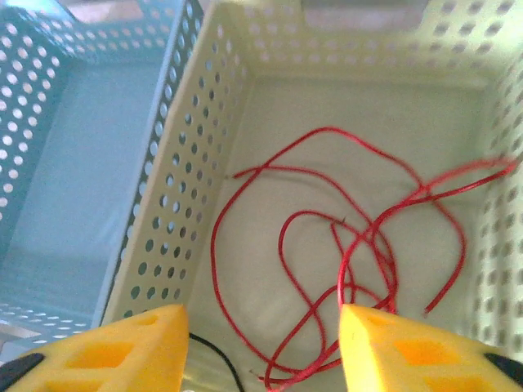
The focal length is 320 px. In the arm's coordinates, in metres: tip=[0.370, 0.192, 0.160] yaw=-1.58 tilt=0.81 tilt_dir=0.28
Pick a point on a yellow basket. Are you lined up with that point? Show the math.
Yellow basket: at (212, 122)
Spot straight below the gripper: (322, 310)
Gap right in the image ≈ -0.070 m
Gap up in the image ≈ 0.138 m
Image right, in the arm's axes = (cos(yaw), sin(yaw)) = (cos(-1.58), sin(-1.58)) = (-0.009, -1.000)
Image up, in the arm's axes = (-sin(yaw), cos(yaw)) = (1.000, -0.009)
Move = gap right · image right + gap up · image up = -0.070 · (-0.009, -1.000) + 0.138 · (1.000, -0.009) = (0.139, 0.069) m
Goal = tip + move = (0.370, 0.192) + (0.139, 0.069) = (0.509, 0.261) m
Distance to move = √(0.139² + 0.069²) = 0.155 m
Lined up (within 0.02 m)? 0.155 ≥ 0.02, so no
